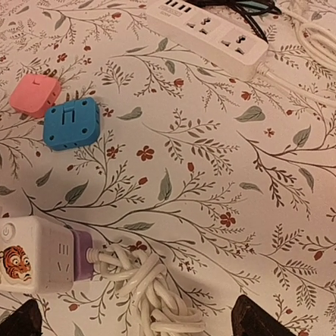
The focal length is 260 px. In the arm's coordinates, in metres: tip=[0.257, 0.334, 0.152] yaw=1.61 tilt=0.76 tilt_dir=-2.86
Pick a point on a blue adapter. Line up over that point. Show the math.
Blue adapter: pixel (71, 124)
Spot straight below the gripper: (167, 283)
Offset right in the picture ≈ -0.096 m
Offset up in the picture ≈ 0.165 m
Picture right, in the arm's axes = (cos(yaw), sin(yaw)) = (cos(1.61), sin(1.61)) = (-0.039, 0.999)
Picture up, in the arm's axes = (-sin(yaw), cos(yaw)) = (-0.999, -0.039)
Move = offset right × picture right + offset up × picture up = -0.096 × (-0.039, 0.999) + 0.165 × (-0.999, -0.039) = (-0.161, -0.102) m
Goal = tip + move = (0.257, 0.334) + (-0.161, -0.102) = (0.096, 0.232) m
Distance to move = √((-0.161)² + (-0.102)²) = 0.191 m
Lined up already (within 0.02 m)? 0.191 ≥ 0.02, so no
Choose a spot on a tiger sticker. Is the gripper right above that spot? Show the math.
Tiger sticker: pixel (14, 262)
Spot straight below the gripper: (167, 283)
Offset right in the picture ≈ -0.096 m
Offset up in the picture ≈ 0.017 m
Picture right, in the arm's axes = (cos(yaw), sin(yaw)) = (cos(1.61), sin(1.61)) = (-0.039, 0.999)
Picture up, in the arm's axes = (-sin(yaw), cos(yaw)) = (-0.999, -0.039)
Move = offset right × picture right + offset up × picture up = -0.096 × (-0.039, 0.999) + 0.017 × (-0.999, -0.039) = (-0.013, -0.097) m
Goal = tip + move = (0.257, 0.334) + (-0.013, -0.097) = (0.244, 0.237) m
Distance to move = √((-0.013)² + (-0.097)²) = 0.098 m
Lined up (within 0.02 m)? 0.098 ≥ 0.02, so no
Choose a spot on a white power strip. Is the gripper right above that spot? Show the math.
White power strip: pixel (208, 30)
Spot straight below the gripper: (167, 283)
Offset right in the picture ≈ 0.068 m
Offset up in the picture ≈ 0.263 m
Picture right, in the arm's axes = (cos(yaw), sin(yaw)) = (cos(1.61), sin(1.61)) = (-0.039, 0.999)
Picture up, in the arm's axes = (-sin(yaw), cos(yaw)) = (-0.999, -0.039)
Move = offset right × picture right + offset up × picture up = 0.068 × (-0.039, 0.999) + 0.263 × (-0.999, -0.039) = (-0.265, 0.058) m
Goal = tip + move = (0.257, 0.334) + (-0.265, 0.058) = (-0.008, 0.392) m
Distance to move = √((-0.265)² + 0.058²) = 0.271 m
Lined up (within 0.02 m)? 0.271 ≥ 0.02, so no
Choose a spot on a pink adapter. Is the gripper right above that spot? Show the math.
Pink adapter: pixel (34, 95)
Spot straight below the gripper: (167, 283)
Offset right in the picture ≈ -0.154 m
Offset up in the picture ≈ 0.217 m
Picture right, in the arm's axes = (cos(yaw), sin(yaw)) = (cos(1.61), sin(1.61)) = (-0.039, 0.999)
Picture up, in the arm's axes = (-sin(yaw), cos(yaw)) = (-0.999, -0.039)
Move = offset right × picture right + offset up × picture up = -0.154 × (-0.039, 0.999) + 0.217 × (-0.999, -0.039) = (-0.211, -0.162) m
Goal = tip + move = (0.257, 0.334) + (-0.211, -0.162) = (0.046, 0.172) m
Distance to move = √((-0.211)² + (-0.162)²) = 0.266 m
Lined up (within 0.02 m)? 0.266 ≥ 0.02, so no
